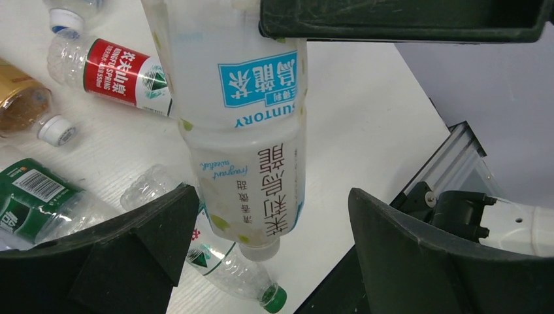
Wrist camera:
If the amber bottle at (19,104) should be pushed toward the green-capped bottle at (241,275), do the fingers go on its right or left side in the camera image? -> Left.
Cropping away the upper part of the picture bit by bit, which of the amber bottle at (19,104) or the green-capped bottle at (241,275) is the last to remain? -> The green-capped bottle.
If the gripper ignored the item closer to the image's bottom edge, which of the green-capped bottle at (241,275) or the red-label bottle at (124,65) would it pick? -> The red-label bottle.
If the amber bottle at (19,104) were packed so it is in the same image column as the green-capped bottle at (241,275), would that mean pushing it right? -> Yes.
